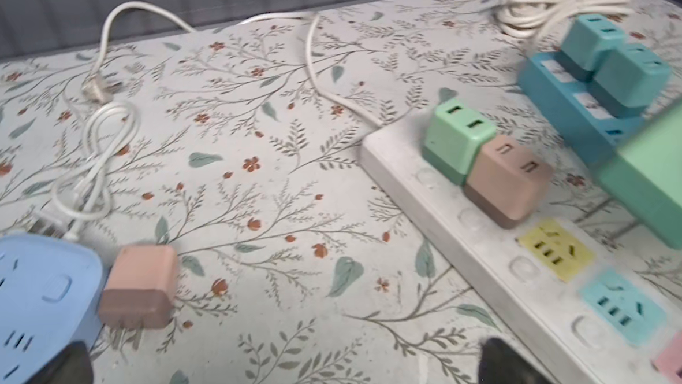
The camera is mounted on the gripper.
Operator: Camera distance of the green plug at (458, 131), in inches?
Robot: Looks like 10.5 in.
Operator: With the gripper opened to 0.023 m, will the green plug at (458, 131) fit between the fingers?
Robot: no
